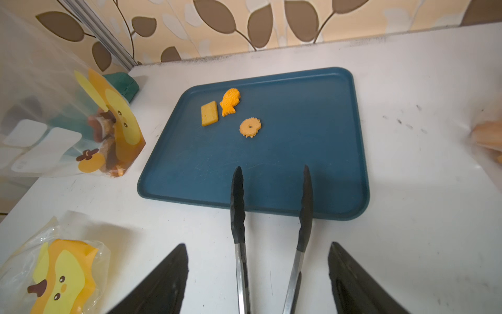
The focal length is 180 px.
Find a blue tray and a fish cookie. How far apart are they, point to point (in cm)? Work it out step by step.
Blue tray: pixel (304, 105), depth ≈ 32.7 cm
Fish cookie: pixel (251, 124), depth ≈ 33.0 cm
Gap across the image ≈ 10.3 cm
Depth gap = 33.0 - 32.7 = 0.3 cm
Total distance = √(gap across the image² + depth gap²) = √(10.3² + 0.3²) = 10.3 cm
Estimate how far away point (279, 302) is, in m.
0.196
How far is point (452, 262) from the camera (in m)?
0.174
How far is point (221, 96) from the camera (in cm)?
40.9
